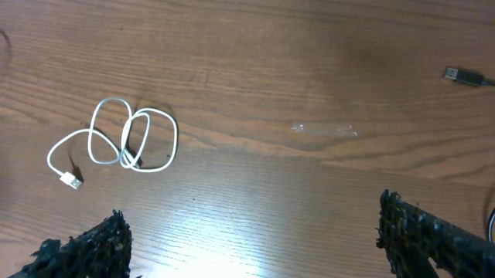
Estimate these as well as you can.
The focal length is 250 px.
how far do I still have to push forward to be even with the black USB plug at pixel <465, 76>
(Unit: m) 0.243 m
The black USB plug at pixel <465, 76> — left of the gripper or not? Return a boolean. false
